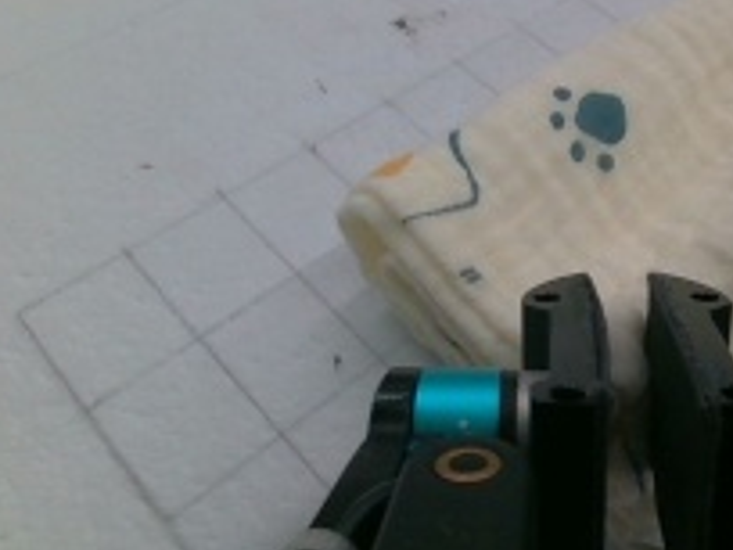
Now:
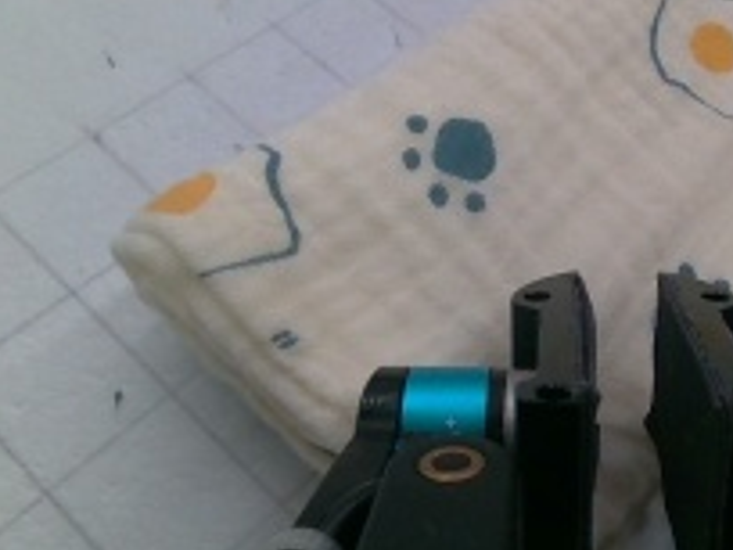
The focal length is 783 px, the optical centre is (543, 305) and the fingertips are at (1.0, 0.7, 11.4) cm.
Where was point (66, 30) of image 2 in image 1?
[286, 63]
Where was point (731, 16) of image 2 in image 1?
out of view
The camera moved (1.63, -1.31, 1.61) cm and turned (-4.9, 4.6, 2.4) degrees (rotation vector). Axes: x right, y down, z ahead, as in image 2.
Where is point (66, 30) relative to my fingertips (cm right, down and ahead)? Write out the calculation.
In image 1: (286, 63)
Lens distortion: small
Corrected for the turn = (286, 63) rotated by (4.9, -4.6, -2.4) degrees = (193, -8)
Shift in x = 193 - 66 = 127 px
Pixels from centre = 193 - 543 = -350 px
Depth = (focal length * move right - pixels from centre * move ahead) / shift = (783 * 1.63 - (-350) * 1.61) / 127 = (1276.29 - (-563.5)) / 127 = 1839.79 / 127 = 14.5 cm
Right of the camera = (x - centre x) * depth / focal length = (66 - 543) * 14.5 / 783 = -8.8 cm
Down from the camera = (y - centre y) * depth / focal length = (30 - 305) * 14.5 / 783 = -5.1 cm
From the fingertips = (right, down, depth) - fingertips = (-8.8, -5.1, 14.5) - (1.0, 0.7, 11.4) = (-9.8, -5.8, 3.1) cm
Between the fingers? no
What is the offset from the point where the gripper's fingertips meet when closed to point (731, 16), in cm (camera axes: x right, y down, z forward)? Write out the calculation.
In image 1: out of view, so can't triangulate
Estimated depth: about 14.0 cm
Right of the camera = (x - centre x) * depth / focal length = (731 - 543) * 14.0 / 783 = 3.4 cm
Down from the camera = (y - centre y) * depth / focal length = (16 - 305) * 14.0 / 783 = -5.2 cm
From the fingertips = (right, down, depth) - fingertips = (3.4, -5.2, 14.0) - (1.0, 0.7, 11.4) = (2.4, -5.9, 2.6) cm
Between the fingers? no
